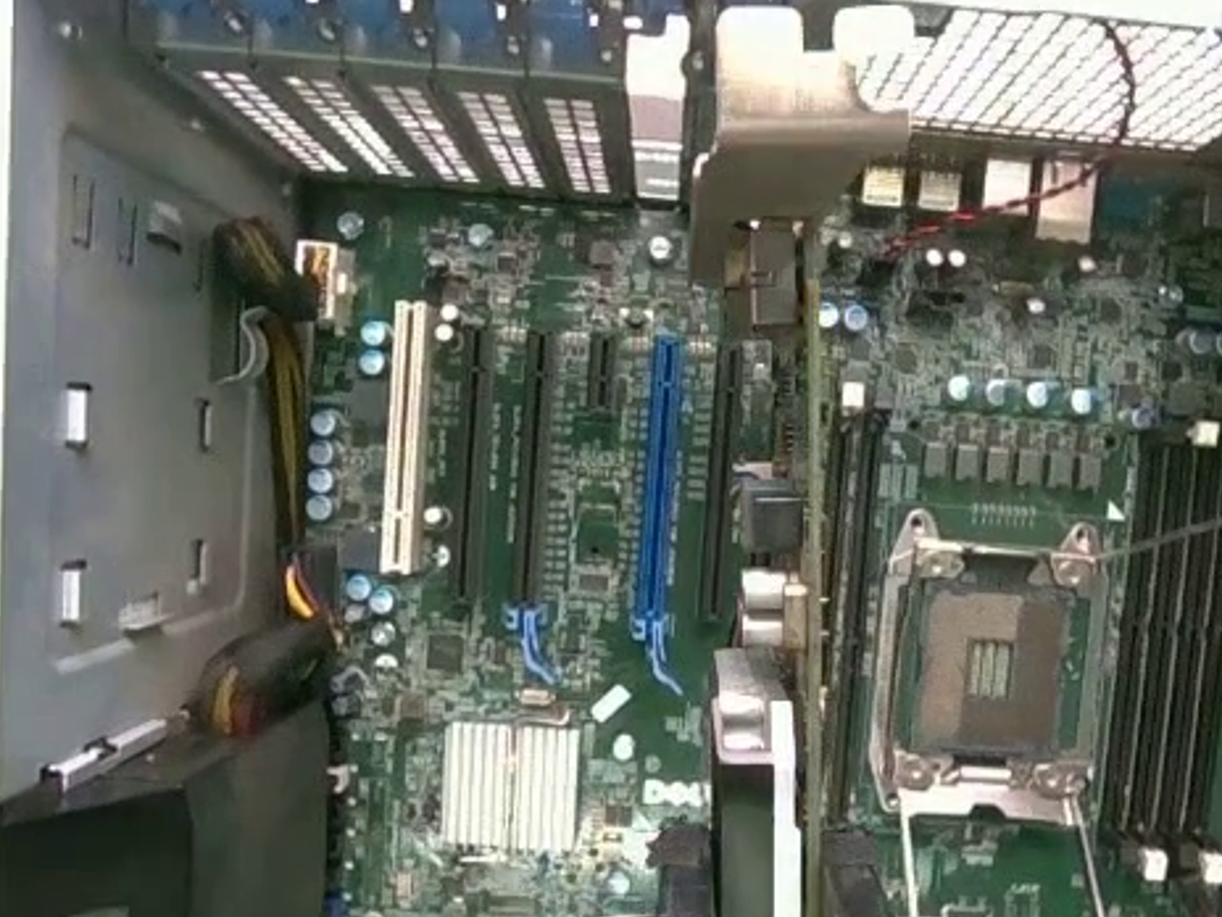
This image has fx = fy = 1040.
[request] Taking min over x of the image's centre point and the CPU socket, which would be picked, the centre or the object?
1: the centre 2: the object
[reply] 1: the centre
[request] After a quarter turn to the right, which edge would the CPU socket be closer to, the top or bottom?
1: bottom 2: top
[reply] 1: bottom
